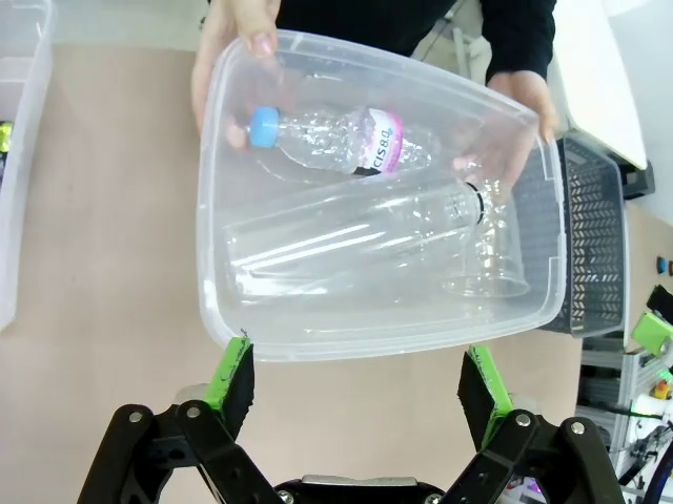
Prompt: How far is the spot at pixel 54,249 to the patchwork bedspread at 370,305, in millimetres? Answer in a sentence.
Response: I can't answer that: there isn't a patchwork bedspread in the photo.

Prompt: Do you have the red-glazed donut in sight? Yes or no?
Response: No

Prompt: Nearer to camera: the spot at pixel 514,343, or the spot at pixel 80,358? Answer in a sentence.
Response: The spot at pixel 80,358 is nearer the lens.

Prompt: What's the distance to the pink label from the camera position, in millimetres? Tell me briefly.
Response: Roughly 300 mm.

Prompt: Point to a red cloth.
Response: I can't find the red cloth in this picture.

